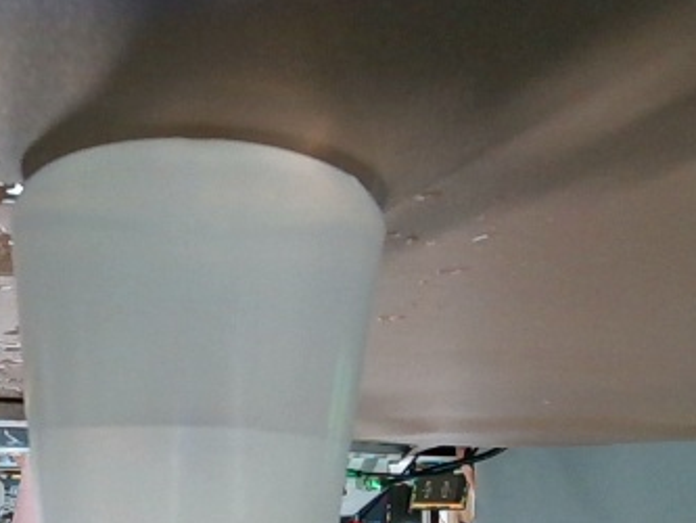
(1) What distance is the spot at pixel (540, 331) from the camera at? (in millimeters) Answer in JSON.
Solution: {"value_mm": 306}
(2) What distance is the spot at pixel (490, 360) from the camera at? (in millimeters) Answer in JSON.
Solution: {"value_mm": 384}
(3) What distance is the spot at pixel (623, 53) from the camera at? (in millimeters) Answer in JSON.
Solution: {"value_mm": 108}
(4) What distance is the spot at pixel (609, 130) from the camera at? (in millimeters) Answer in JSON.
Solution: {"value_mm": 131}
(5) What distance is the spot at pixel (642, 55) from the camera at? (in millimeters) Answer in JSON.
Solution: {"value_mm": 109}
(6) What distance is the spot at pixel (164, 459) from the camera at? (in millimeters) Answer in JSON.
Solution: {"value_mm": 128}
(7) Work out how far the spot at pixel (611, 224) is from the camera's viewpoint. (in millimeters) Answer in JSON.
Solution: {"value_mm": 178}
(8) Find the real distance, not the image one, between the spot at pixel (609, 130) and the spot at pixel (164, 459). (in millimeters) Answer in JSON.
Solution: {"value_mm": 87}
